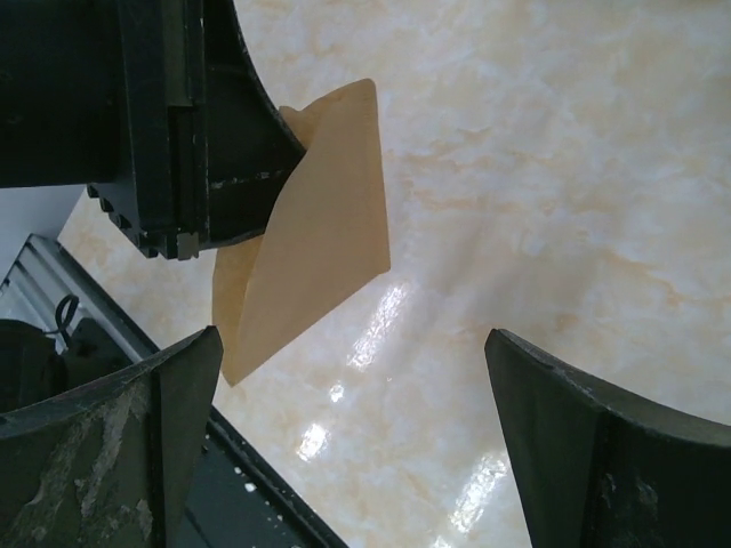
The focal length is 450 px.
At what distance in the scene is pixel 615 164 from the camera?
0.952ft

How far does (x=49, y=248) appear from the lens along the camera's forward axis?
59.6 centimetres

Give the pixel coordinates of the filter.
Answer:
[321,239]

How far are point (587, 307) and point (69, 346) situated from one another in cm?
52.3

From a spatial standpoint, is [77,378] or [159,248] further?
[77,378]

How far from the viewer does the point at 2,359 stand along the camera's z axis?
0.339 m

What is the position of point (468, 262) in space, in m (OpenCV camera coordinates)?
(0.074, -0.011, 0.320)

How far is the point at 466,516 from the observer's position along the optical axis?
28.0 centimetres

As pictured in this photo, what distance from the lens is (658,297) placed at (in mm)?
261

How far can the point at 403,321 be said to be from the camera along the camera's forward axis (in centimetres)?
33.2

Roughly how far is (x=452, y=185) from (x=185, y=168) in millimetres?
236

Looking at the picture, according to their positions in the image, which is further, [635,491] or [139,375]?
[139,375]

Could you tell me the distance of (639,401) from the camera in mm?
90

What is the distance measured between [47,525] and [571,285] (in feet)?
0.933

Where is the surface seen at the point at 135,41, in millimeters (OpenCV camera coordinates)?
(-59, -61, 114)

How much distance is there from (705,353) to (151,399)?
0.278m

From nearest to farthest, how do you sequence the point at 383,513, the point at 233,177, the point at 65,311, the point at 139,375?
the point at 139,375 < the point at 233,177 < the point at 383,513 < the point at 65,311

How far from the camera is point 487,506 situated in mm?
276
